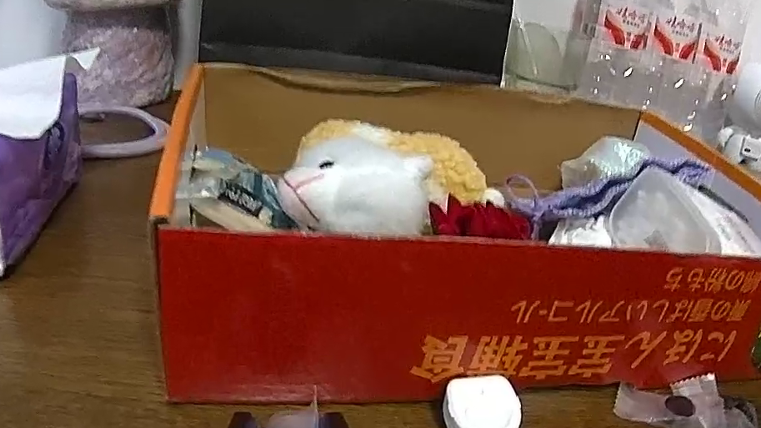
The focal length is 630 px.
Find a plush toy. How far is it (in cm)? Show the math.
Location: (345, 183)
Opposite edges: (281, 179), (428, 191)
Span in pixels = √((428 − 281)² + (191 − 179)²) = 147 px
Real span ≈ 6.2 cm
Distance = focal length × real span / span in pixels = 630 × 6.2 / 147 = 26.6 cm
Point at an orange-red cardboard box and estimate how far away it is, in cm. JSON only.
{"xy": [285, 314], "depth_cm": 19.7}
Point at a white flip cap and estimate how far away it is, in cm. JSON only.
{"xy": [480, 409], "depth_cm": 20.6}
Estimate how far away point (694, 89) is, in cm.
53.3
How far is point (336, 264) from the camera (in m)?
0.187
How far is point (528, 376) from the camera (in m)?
0.222
